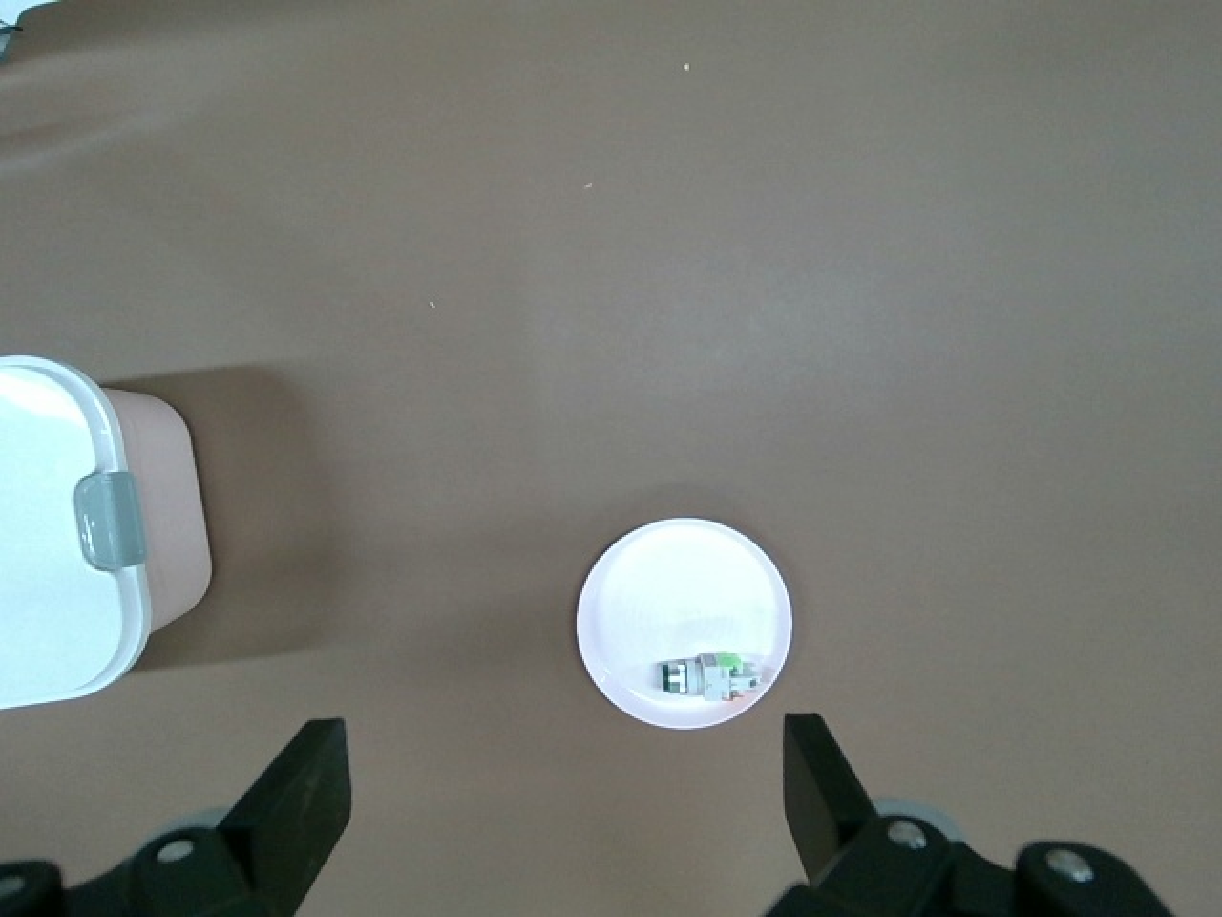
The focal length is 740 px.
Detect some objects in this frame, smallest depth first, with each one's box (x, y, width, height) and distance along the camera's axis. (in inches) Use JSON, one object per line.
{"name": "white plastic container", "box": [0, 357, 212, 352], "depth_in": 19.3}
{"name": "small electronic connector", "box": [661, 653, 101, 48], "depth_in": 24.2}
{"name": "white round plate", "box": [577, 518, 215, 212], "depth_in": 25.2}

